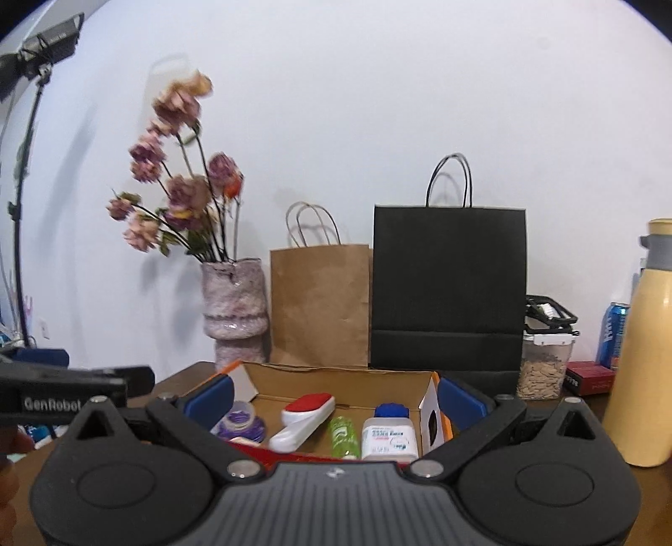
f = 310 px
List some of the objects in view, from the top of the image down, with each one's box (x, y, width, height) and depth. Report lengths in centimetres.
black paper bag: [371, 154, 156, 242]; 47.0 cm
brown paper bag: [270, 202, 100, 166]; 57.2 cm
flower vase: [202, 259, 67, 111]; 56.4 cm
clear plastic container: [517, 333, 59, 67]; 44.6 cm
cardboard box: [223, 362, 229, 95]; 49.2 cm
dark red box: [564, 362, 52, 34]; 43.1 cm
red and white brush: [269, 393, 66, 60]; 36.7 cm
white bottle: [362, 417, 57, 46]; 33.2 cm
green can: [329, 417, 32, 43]; 34.1 cm

